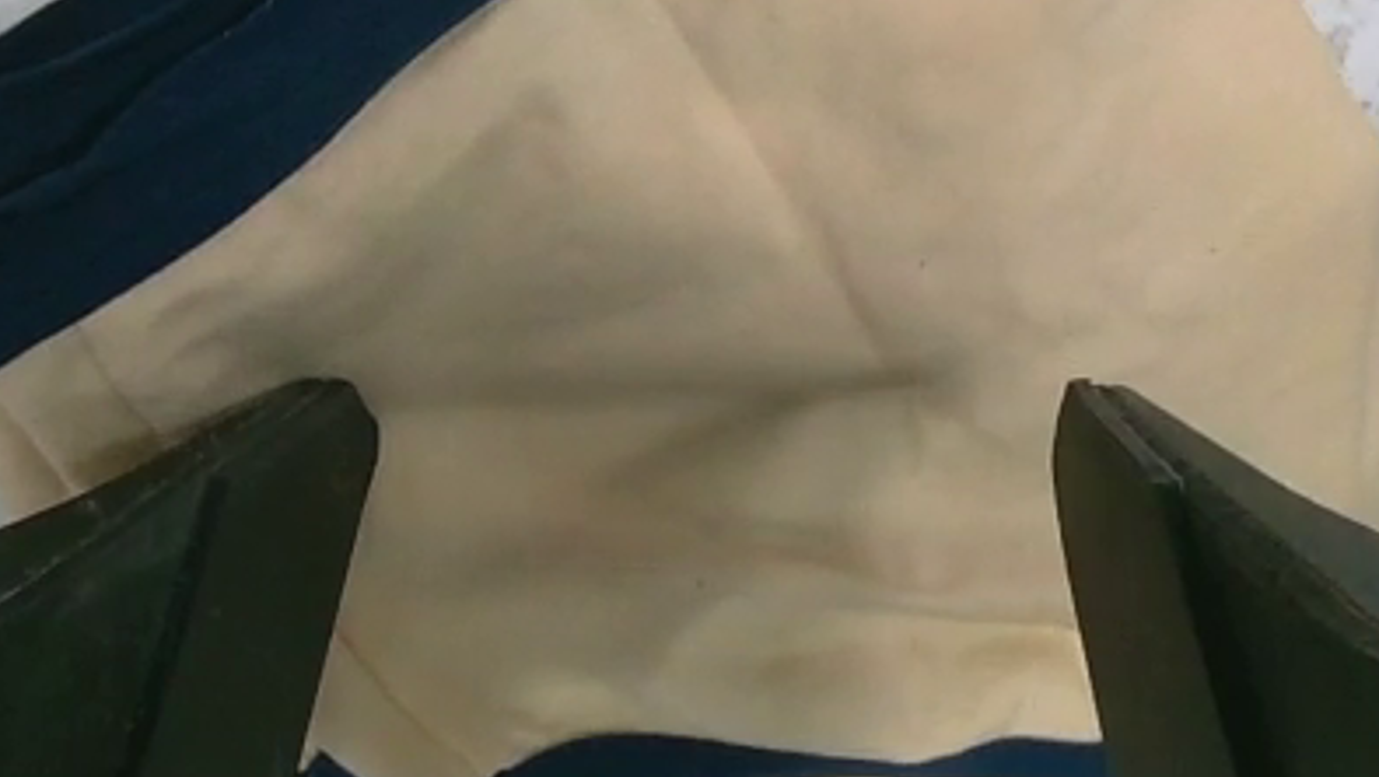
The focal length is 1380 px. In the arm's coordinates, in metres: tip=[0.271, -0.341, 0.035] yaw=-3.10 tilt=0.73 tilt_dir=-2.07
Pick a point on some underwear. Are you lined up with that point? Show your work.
Underwear: pixel (803, 68)
Spot straight below the gripper: (648, 368)
Gap right in the picture ≈ 0.019 m
Gap up in the picture ≈ 0.035 m
Picture right, in the arm's axes = (cos(yaw), sin(yaw)) = (cos(-3.10), sin(-3.10)) = (-0.999, -0.042)
Picture up, in the arm's axes = (-sin(yaw), cos(yaw)) = (0.042, -0.999)
Move = gap right × picture right + gap up × picture up = 0.019 × (-0.999, -0.042) + 0.035 × (0.042, -0.999) = (-0.018, -0.036) m
Target = tip + move = (0.271, -0.341) + (-0.018, -0.036) = (0.253, -0.377) m
Distance to move = √((-0.018)² + (-0.036)²) = 0.040 m
Lined up (within 0.02 m)? 0.040 ≥ 0.02, so no
